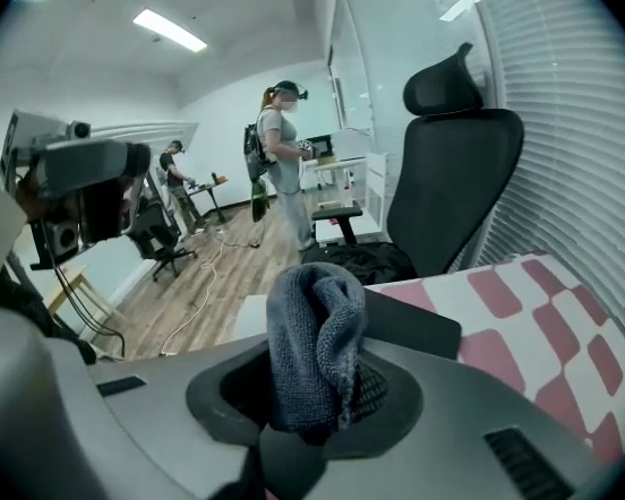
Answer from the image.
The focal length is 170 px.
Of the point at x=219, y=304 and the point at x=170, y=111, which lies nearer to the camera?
The point at x=219, y=304.
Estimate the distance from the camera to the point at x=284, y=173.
About 1.21 metres.
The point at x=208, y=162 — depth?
About 2.97 metres.
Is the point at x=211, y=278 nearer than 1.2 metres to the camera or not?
No.
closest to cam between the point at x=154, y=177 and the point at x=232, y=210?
The point at x=154, y=177.
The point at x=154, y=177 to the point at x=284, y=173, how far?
About 2.85 metres.
